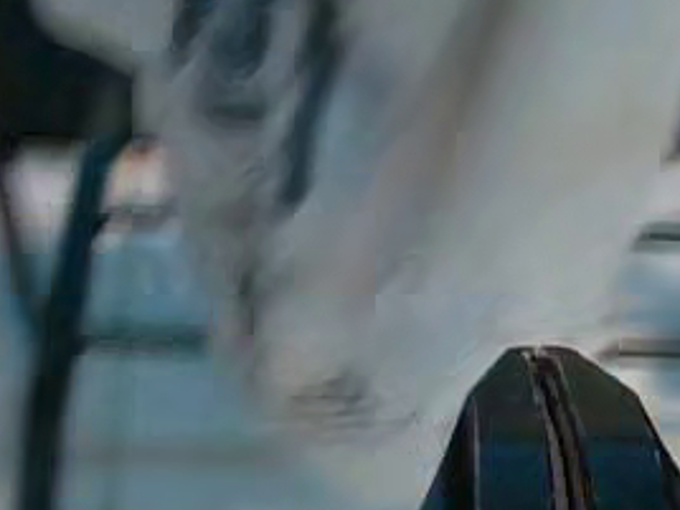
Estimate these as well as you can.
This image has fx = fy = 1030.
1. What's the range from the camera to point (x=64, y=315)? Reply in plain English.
The camera sees point (x=64, y=315) at a depth of 76.2 centimetres.
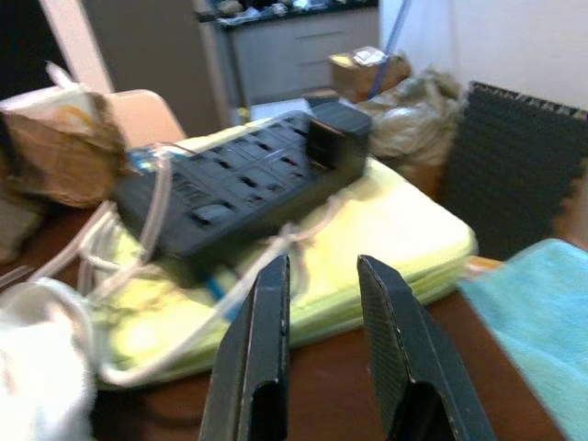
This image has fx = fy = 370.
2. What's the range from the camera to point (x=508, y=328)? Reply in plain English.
The camera sees point (x=508, y=328) at a depth of 26.6 centimetres.
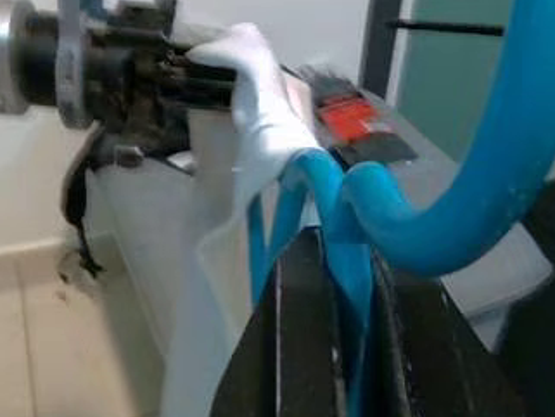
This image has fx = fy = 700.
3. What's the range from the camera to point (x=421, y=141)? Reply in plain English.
The camera sees point (x=421, y=141) at a depth of 102.3 centimetres.
